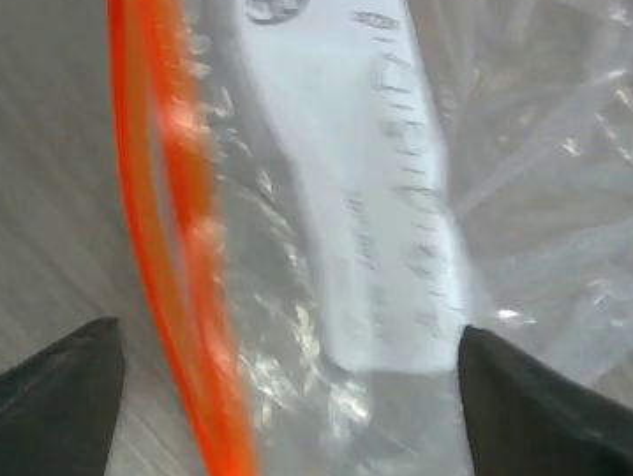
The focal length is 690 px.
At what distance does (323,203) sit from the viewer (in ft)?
0.793

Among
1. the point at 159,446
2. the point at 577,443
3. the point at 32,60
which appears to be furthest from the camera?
the point at 159,446

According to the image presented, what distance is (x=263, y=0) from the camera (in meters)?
0.227

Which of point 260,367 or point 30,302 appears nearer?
point 30,302

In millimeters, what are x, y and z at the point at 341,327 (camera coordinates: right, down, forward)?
(9, 33, 253)

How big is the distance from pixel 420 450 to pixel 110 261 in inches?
6.08

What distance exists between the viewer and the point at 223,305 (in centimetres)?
24.3

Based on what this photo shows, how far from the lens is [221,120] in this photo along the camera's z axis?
0.757ft

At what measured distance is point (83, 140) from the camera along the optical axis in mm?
236

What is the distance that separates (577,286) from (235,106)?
190 mm

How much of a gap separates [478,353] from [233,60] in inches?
5.35

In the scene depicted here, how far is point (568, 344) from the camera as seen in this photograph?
1.072ft

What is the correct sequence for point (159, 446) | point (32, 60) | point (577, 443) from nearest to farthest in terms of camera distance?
point (577, 443) < point (32, 60) < point (159, 446)

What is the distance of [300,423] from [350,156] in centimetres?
10.9

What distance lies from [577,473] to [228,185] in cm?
17.2

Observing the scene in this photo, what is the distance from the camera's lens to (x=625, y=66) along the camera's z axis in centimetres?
33.1

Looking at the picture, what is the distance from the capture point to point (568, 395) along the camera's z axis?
10.2cm

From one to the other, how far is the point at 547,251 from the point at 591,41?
3.89 inches

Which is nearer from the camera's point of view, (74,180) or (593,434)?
(593,434)

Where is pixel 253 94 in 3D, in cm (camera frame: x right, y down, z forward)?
(-2.1, -4.7, 22.8)

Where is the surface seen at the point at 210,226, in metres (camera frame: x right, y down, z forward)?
(-0.036, -0.004, 0.235)

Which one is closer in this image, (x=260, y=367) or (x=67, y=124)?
(x=67, y=124)

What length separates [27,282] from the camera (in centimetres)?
23.1
